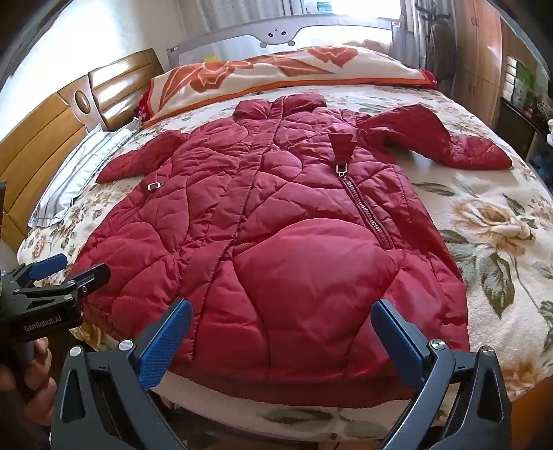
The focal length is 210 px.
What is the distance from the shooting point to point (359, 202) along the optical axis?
9.07 inches

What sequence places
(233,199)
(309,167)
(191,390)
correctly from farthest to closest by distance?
(309,167) → (233,199) → (191,390)

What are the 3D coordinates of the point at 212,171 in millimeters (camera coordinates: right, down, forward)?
(-107, -106, 316)

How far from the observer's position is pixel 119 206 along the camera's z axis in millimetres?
295

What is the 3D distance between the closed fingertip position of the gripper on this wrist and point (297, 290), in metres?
0.025

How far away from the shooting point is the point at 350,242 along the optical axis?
6.96 inches

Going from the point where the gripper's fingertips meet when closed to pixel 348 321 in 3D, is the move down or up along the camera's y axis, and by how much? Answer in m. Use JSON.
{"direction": "down", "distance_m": 0.022}

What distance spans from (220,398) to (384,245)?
21.4 centimetres

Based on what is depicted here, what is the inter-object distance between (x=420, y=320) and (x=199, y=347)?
16.5 centimetres

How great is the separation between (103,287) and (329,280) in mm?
242

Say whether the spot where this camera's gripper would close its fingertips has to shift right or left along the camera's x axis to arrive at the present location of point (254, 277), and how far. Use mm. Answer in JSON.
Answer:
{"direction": "left", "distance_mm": 22}

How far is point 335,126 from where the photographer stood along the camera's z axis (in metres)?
0.364

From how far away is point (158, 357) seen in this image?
0.226 ft

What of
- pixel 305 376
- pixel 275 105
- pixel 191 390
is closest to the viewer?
pixel 305 376

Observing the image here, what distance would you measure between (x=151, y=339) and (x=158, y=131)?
893 mm

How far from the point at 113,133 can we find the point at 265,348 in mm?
1221

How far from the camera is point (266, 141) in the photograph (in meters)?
0.370

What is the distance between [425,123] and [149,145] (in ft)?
2.118

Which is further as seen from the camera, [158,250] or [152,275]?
[158,250]

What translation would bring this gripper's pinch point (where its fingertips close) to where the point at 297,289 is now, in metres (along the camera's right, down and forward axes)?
(0.012, 0.001, 0.023)

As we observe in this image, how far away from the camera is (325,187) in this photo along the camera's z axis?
0.834 feet

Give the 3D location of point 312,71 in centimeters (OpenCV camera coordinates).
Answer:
(14.4, -73.9, 72.8)

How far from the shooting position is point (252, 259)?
18.1 centimetres

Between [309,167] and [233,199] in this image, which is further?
[309,167]

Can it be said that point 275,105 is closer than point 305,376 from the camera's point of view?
No

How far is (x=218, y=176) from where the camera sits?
0.993 feet

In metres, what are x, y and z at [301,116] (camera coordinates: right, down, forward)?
(0.050, -0.283, 0.440)
